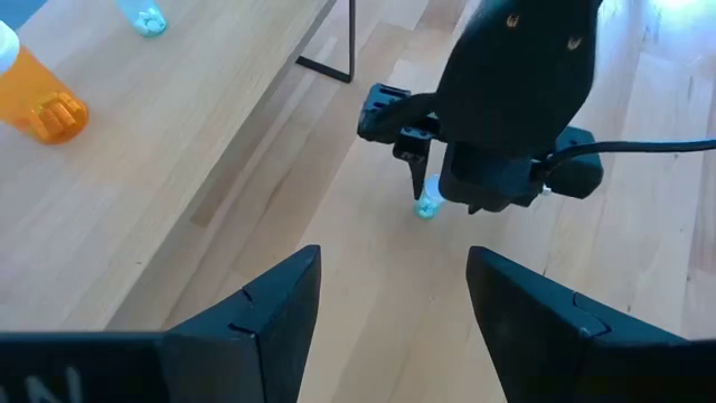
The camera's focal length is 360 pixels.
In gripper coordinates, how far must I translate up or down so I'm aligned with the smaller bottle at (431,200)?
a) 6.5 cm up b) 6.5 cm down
b
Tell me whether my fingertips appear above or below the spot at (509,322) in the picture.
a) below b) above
b
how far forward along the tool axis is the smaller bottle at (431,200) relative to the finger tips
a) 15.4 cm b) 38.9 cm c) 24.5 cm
c
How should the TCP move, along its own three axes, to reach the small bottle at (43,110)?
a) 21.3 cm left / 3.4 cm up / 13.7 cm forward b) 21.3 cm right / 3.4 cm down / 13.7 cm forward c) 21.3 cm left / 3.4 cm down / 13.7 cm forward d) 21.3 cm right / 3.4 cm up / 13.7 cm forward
a
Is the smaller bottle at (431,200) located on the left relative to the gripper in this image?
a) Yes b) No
b
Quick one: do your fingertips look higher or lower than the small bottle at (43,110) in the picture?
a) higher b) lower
b
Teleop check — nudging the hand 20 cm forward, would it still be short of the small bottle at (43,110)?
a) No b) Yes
a
